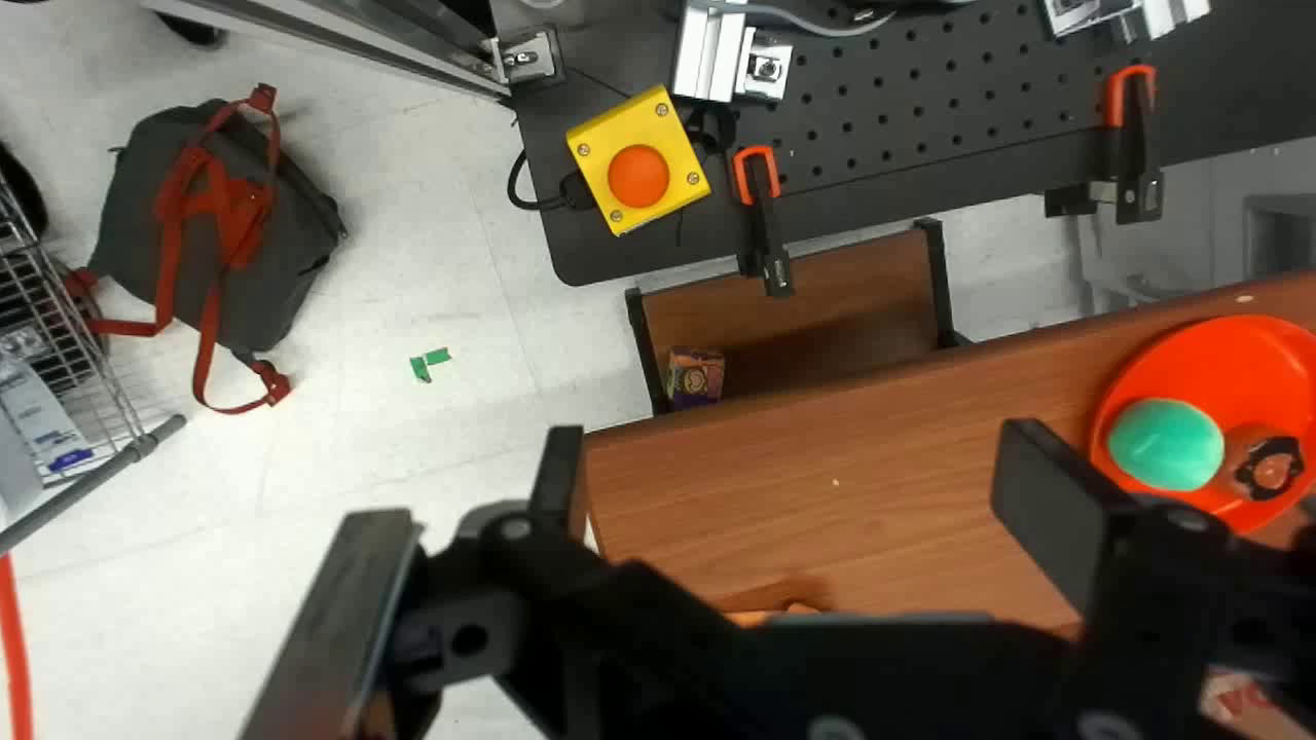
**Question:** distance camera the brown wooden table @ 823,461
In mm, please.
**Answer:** 571

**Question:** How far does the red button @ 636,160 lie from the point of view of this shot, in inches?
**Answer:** 20

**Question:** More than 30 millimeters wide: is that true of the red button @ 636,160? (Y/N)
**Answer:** Y

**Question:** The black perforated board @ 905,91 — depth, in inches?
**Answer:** 21

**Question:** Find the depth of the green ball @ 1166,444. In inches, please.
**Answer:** 21

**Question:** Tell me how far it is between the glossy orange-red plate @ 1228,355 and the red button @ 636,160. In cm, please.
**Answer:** 46

